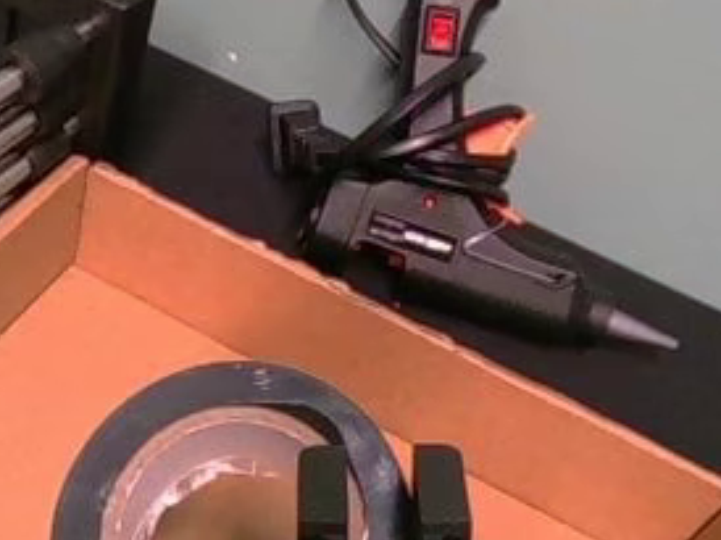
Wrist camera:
Pixel 243,204 appears at a camera distance of thirty-five centimetres.
Pixel 467,219 appears at a camera distance of thirty-three centimetres.
Pixel 582,233 appears at a camera distance of thirty-eight centimetres.
Pixel 646,254 appears at a camera distance of thirty-eight centimetres.
